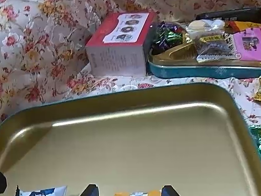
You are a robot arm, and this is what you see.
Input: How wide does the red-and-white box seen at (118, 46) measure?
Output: 10.6 cm
